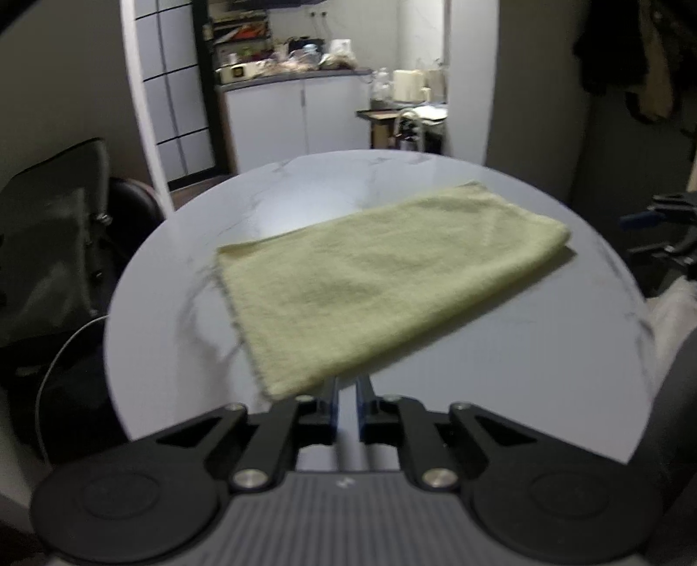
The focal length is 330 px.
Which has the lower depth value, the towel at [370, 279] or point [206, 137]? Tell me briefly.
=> I'd say the towel at [370, 279].
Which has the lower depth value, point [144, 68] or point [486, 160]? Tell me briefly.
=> I'd say point [486, 160].
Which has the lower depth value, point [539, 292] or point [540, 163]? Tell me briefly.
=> I'd say point [539, 292].
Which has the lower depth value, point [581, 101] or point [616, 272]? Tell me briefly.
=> I'd say point [616, 272].
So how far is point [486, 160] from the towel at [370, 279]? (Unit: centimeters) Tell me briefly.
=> 114.6 cm
